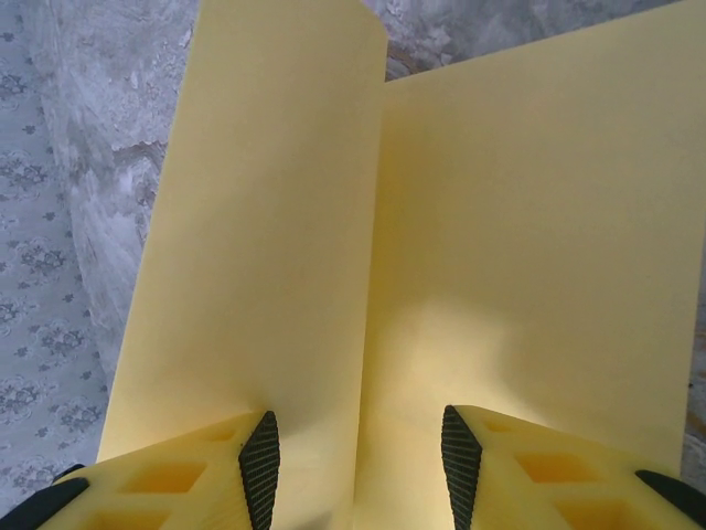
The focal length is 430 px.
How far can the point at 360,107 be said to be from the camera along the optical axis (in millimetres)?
94

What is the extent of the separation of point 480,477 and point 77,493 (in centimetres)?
6.0

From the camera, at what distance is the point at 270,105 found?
8.7 cm

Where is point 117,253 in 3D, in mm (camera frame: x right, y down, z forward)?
(-206, -10, 372)

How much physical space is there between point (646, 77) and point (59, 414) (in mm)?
720

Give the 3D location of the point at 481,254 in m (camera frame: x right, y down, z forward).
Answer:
(0.029, -0.002, 0.097)

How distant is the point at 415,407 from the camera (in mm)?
121

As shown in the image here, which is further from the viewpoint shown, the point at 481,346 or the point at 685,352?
the point at 481,346

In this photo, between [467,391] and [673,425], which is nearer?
[673,425]

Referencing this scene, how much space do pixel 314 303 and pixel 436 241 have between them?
33mm

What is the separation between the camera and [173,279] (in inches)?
3.45

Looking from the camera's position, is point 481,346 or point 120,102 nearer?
point 481,346

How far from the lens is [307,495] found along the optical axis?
105 millimetres

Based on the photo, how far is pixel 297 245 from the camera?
91mm

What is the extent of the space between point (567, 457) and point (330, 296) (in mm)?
55

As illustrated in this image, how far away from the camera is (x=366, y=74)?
9.3 centimetres

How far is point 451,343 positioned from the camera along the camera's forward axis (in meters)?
0.108

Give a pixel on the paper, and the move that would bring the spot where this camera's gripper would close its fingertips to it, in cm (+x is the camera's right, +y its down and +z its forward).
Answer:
(530, 221), offset (3.5, -4.4, -0.6)
